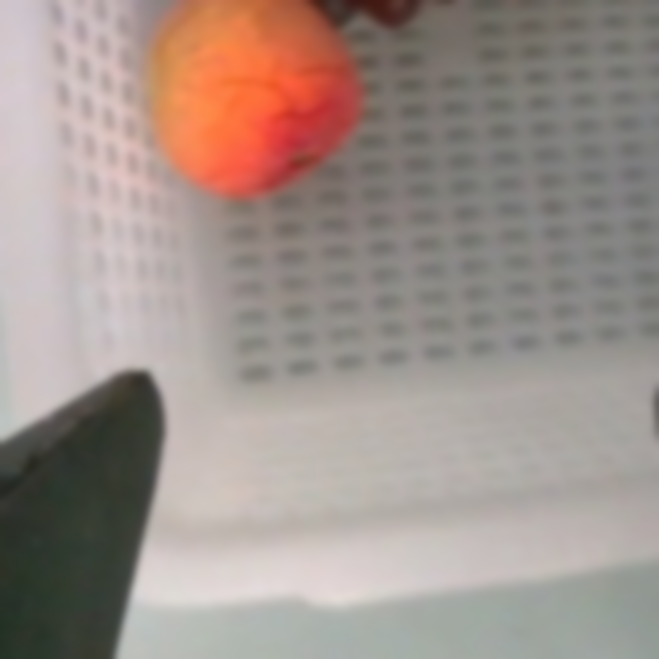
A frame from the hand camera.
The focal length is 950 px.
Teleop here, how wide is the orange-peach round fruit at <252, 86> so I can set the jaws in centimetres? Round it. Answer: 6 cm, roughly.
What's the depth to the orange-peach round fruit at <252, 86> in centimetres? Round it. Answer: About 26 cm from the camera.
